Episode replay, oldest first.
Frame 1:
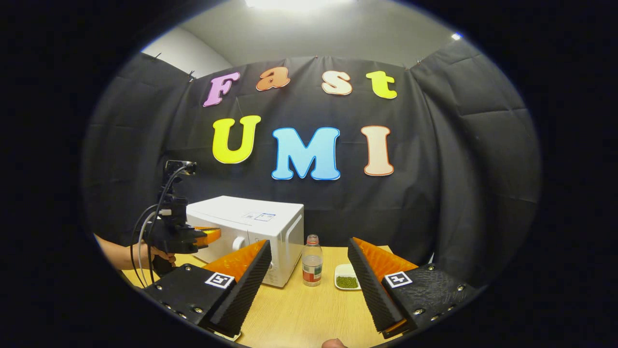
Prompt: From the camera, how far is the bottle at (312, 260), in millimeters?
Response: roughly 367 mm

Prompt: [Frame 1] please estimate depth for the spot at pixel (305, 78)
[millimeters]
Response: roughly 830 mm

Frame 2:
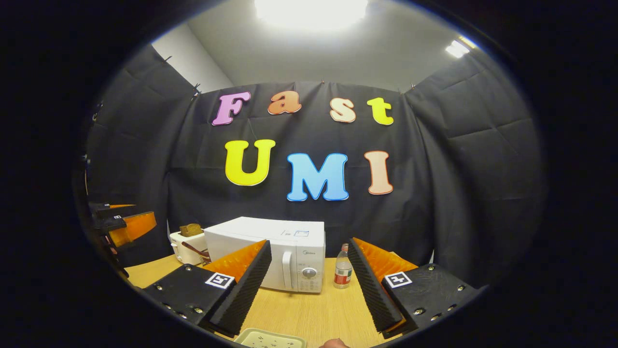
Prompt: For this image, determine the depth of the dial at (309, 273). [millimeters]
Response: roughly 380 mm

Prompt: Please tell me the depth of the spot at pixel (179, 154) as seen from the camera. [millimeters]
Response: roughly 888 mm

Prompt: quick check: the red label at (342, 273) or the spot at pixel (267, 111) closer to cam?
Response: the red label at (342, 273)

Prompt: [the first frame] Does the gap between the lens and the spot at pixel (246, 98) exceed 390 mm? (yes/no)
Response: yes

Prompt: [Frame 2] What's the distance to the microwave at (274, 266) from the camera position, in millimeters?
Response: roughly 392 mm

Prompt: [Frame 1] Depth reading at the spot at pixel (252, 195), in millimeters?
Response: roughly 840 mm

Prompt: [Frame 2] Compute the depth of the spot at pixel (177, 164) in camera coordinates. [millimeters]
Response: roughly 868 mm

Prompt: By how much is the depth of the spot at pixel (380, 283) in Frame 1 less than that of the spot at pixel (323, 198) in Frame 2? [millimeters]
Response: 832 mm

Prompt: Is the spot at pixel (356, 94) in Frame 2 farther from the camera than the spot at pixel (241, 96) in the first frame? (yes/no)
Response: yes

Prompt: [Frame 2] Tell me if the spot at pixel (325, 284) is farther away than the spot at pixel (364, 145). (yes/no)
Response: no

